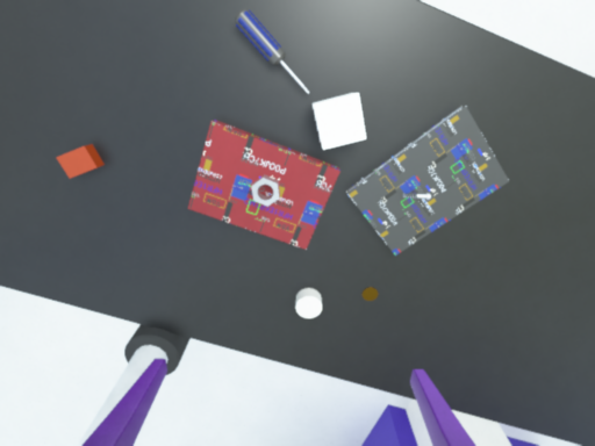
Quick one: depth of the bolt at 417,195?
Answer:
417 mm.
Tell me the distance from the viewpoint to the nut at 260,196.
Answer:
406 mm.
In this picture, how far from the camera is the block at 339,120?
Answer:
355 mm.
Range to the coin at 370,294?
Answer:
496 mm.
Based on this photo, what's the distance between the bolt at 417,195 and the box at 248,164?
Answer:
222 mm.
